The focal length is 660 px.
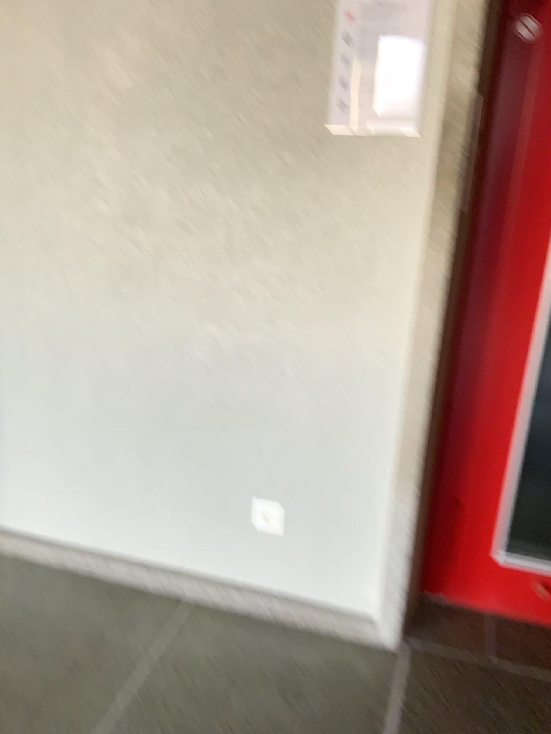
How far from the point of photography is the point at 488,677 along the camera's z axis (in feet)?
6.08

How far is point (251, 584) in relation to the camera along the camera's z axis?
205 cm

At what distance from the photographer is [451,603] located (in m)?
2.14

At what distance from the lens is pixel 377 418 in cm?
178

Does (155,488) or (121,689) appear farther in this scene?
(155,488)

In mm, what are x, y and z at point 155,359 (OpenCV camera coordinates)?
(-350, -22, 1931)

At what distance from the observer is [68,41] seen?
175 cm

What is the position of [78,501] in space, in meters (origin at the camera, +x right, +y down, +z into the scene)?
(-0.65, 0.44, 2.17)

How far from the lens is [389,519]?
1836mm

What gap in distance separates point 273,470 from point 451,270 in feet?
2.45

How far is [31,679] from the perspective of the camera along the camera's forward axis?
1.75 m

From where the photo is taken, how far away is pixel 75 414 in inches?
81.7

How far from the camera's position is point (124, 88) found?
1.73 meters

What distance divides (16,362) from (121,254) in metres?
0.54

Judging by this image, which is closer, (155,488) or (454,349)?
(454,349)

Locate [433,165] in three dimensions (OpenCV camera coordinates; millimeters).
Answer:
(367, -470, 1552)

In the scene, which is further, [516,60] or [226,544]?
[226,544]

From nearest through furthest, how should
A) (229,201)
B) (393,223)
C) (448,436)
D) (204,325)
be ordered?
(393,223)
(229,201)
(204,325)
(448,436)

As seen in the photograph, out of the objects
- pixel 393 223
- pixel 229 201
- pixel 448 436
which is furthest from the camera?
pixel 448 436

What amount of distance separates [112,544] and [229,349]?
0.82 meters

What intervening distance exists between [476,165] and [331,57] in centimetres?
45

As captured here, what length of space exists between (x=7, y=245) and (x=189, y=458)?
84 centimetres

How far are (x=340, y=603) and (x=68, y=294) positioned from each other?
122cm
